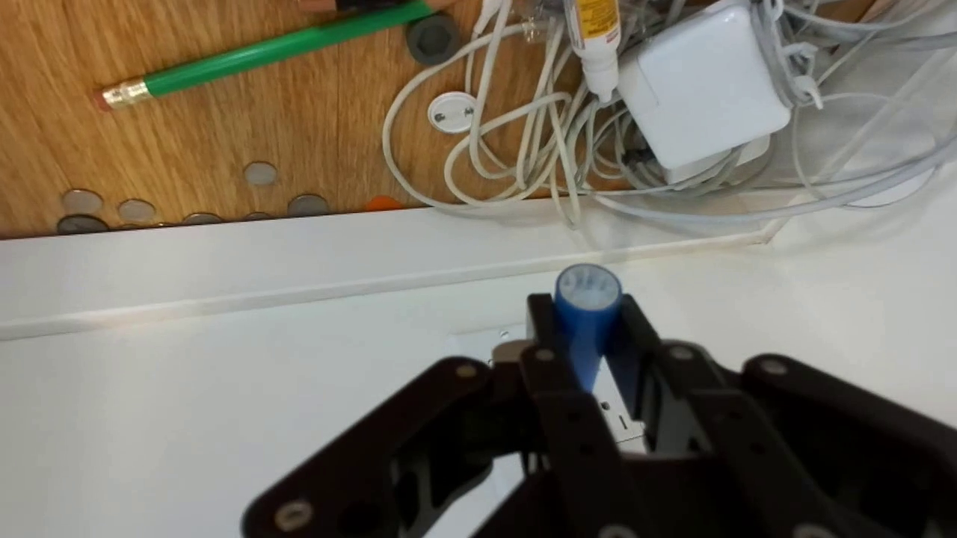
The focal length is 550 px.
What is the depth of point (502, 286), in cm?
38.1
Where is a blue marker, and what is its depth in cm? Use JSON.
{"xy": [586, 286], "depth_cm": 15.7}
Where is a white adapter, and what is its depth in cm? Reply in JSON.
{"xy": [696, 87], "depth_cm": 30.6}
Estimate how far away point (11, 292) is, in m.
0.289
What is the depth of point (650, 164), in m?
0.402
